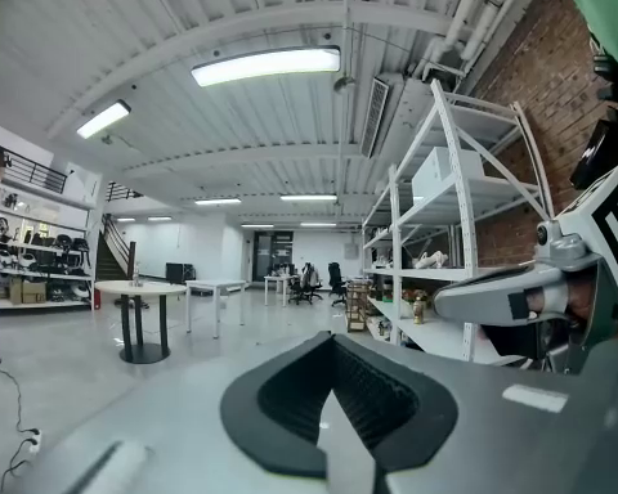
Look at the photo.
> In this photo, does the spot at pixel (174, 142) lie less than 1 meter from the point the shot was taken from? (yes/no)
No
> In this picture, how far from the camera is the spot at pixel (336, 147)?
270.3 centimeters
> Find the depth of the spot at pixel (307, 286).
546.0 centimeters
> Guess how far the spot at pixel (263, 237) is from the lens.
636.5 centimeters
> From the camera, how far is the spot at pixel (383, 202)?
227.7 centimeters
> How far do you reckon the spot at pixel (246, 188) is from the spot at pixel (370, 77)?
374.9 centimeters
